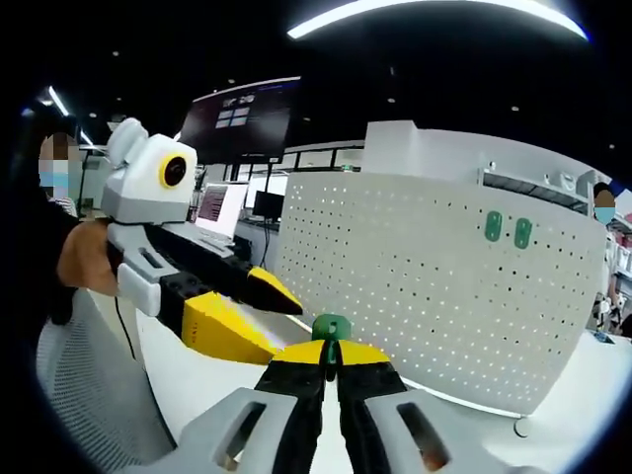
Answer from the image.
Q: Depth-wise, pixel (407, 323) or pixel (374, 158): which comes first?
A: pixel (407, 323)
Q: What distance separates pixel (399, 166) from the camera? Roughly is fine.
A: 2.58 metres
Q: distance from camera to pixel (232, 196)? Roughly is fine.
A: 0.76 metres
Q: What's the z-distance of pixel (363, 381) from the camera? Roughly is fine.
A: 0.06 metres
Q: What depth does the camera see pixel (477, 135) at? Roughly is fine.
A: 2.01 metres
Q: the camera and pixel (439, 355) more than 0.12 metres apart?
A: yes
